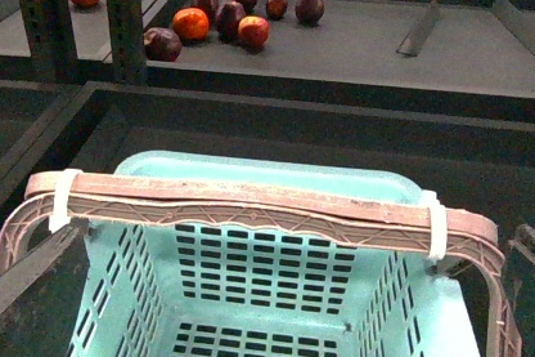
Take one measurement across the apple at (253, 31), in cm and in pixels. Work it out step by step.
True span: about 7.5 cm
Edges: (248, 47), (258, 17)
Span in the image = sqrt((258 - 248)^2 + (47 - 17)^2) = 32 px
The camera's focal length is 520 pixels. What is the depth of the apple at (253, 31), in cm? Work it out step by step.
Distance = focal length * true span / span in the image = 520 * 7.5 / 32 = 121.9 cm
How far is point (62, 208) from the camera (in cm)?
29.3
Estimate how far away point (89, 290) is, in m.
0.380
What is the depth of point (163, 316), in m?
0.563
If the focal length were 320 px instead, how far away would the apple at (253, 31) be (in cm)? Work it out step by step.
Distance = focal length * true span / span in the image = 320 * 7.5 / 32 = 75.0 cm
